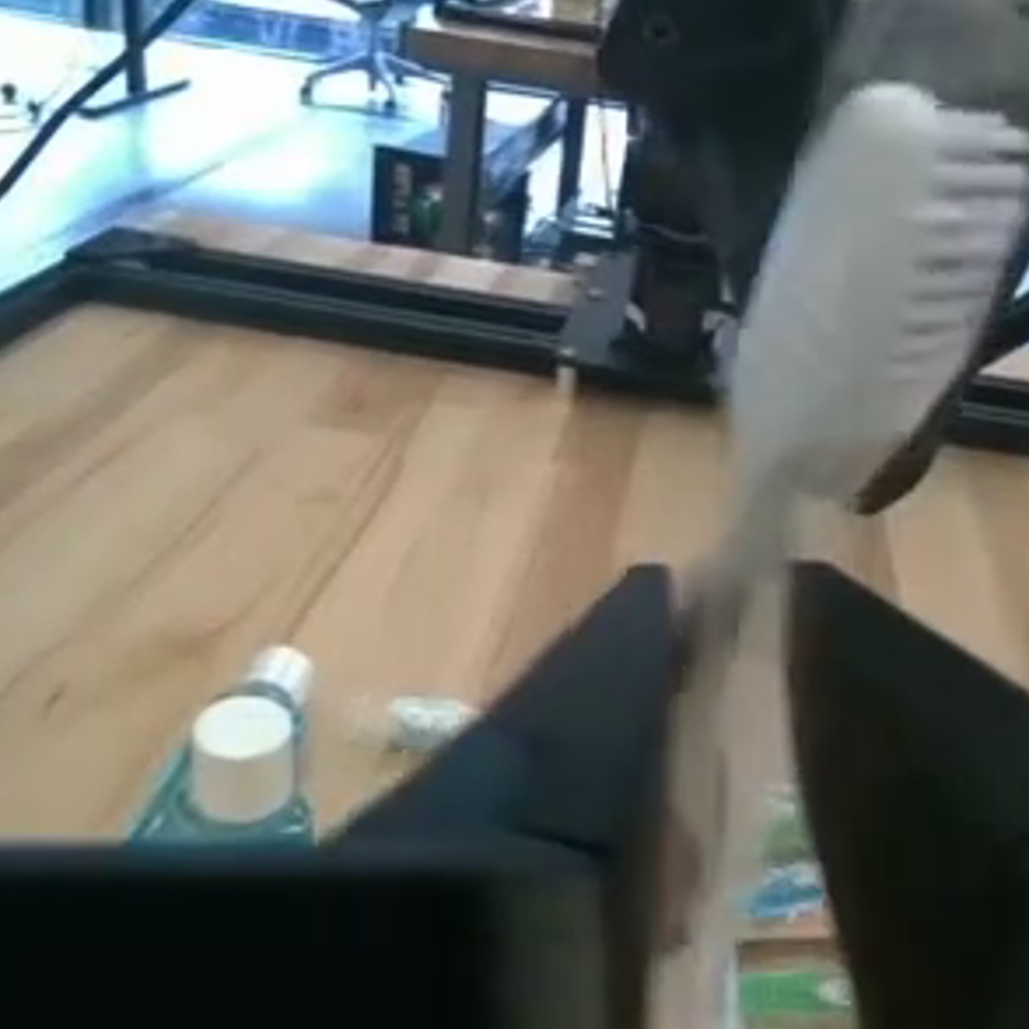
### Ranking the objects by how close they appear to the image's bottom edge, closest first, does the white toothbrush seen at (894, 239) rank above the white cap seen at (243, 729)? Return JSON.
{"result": "no"}

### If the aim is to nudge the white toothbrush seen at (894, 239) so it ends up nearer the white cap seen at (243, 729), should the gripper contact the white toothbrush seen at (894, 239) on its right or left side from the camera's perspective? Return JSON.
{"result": "right"}

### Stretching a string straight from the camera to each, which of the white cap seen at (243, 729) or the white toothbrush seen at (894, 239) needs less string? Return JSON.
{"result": "the white toothbrush"}

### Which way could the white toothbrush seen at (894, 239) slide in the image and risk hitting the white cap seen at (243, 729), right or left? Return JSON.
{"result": "left"}

